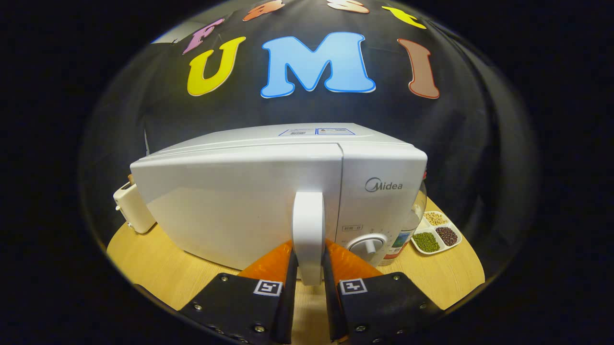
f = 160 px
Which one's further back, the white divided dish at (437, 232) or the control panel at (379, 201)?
the white divided dish
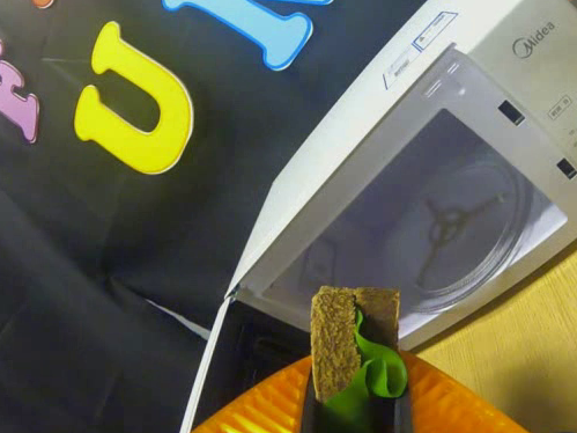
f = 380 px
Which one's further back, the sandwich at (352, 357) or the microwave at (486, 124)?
the microwave
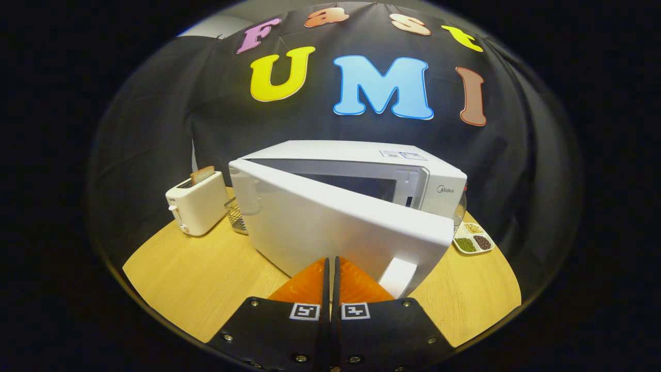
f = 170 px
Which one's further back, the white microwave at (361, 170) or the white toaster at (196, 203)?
the white toaster
